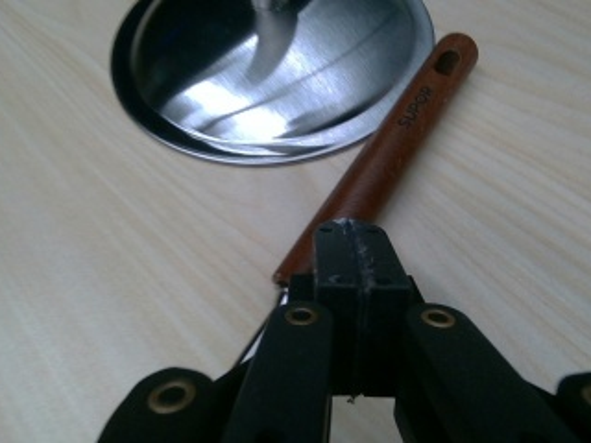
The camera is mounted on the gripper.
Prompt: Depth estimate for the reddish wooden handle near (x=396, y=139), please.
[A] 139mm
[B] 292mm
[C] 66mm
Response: [A]

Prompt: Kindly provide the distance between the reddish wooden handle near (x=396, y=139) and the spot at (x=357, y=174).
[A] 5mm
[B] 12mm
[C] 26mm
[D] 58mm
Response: [C]

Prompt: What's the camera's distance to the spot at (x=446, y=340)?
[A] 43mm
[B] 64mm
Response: [B]

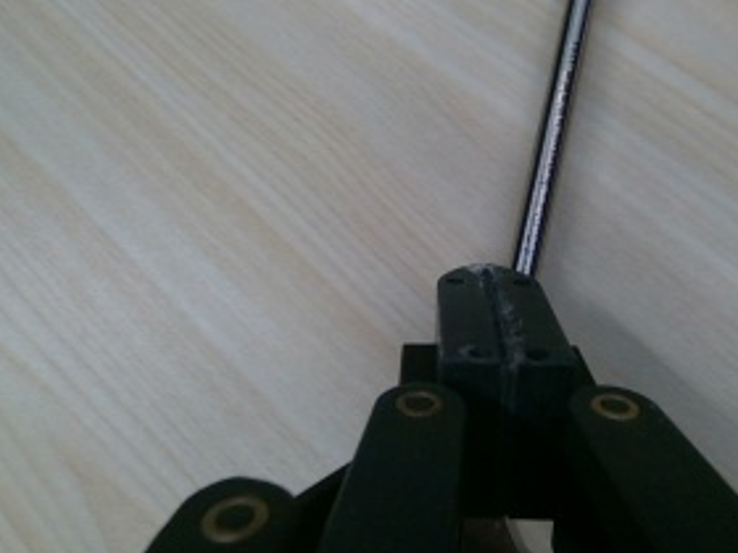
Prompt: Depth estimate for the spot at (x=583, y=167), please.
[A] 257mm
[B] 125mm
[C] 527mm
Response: [B]

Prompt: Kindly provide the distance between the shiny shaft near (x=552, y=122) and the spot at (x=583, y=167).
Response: 12mm

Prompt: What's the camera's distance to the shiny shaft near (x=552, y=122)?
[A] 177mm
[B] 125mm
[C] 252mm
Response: [B]

